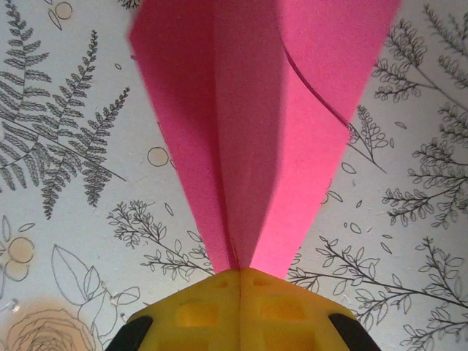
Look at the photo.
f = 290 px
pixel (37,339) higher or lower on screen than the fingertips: lower
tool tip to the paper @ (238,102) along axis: 41 mm
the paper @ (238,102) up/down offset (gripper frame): up: 51 mm
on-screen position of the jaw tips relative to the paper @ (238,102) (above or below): below
